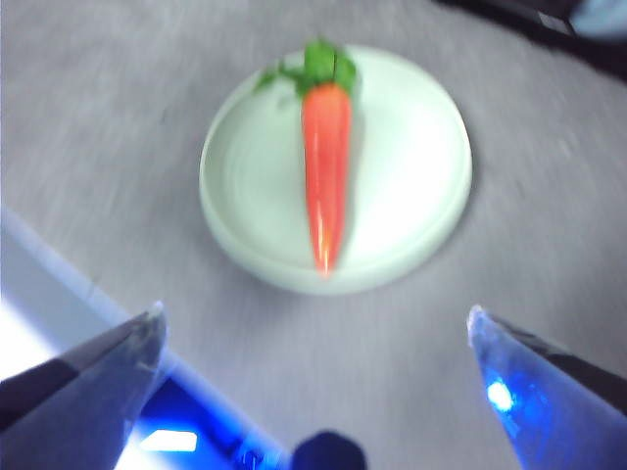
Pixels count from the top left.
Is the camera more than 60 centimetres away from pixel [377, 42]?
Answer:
No
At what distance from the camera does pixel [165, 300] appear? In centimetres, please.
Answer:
Roughly 32.9 centimetres
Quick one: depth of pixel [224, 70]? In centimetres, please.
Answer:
Roughly 39.7 centimetres
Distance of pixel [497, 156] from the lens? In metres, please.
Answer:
Roughly 0.334 metres
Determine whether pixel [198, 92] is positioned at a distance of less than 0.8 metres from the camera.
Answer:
Yes
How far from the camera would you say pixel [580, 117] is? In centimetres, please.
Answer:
Roughly 33.6 centimetres
